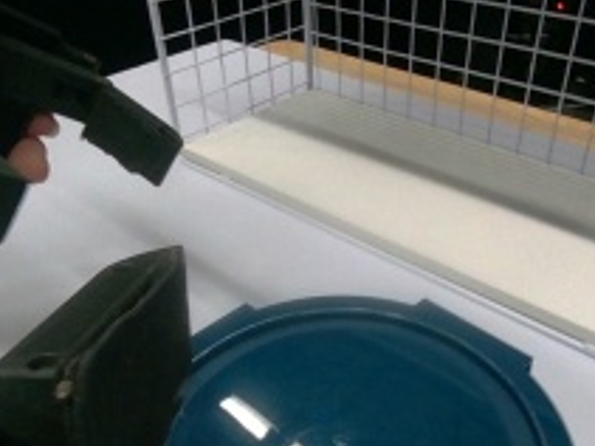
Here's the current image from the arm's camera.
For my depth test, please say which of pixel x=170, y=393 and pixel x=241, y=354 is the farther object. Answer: Pixel x=241, y=354.
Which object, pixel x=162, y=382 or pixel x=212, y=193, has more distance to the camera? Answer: Pixel x=212, y=193.
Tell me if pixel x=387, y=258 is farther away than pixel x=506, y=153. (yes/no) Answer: No.
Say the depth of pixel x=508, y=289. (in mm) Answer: 328 millimeters.
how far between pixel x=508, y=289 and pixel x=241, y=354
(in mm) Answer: 173 millimeters.
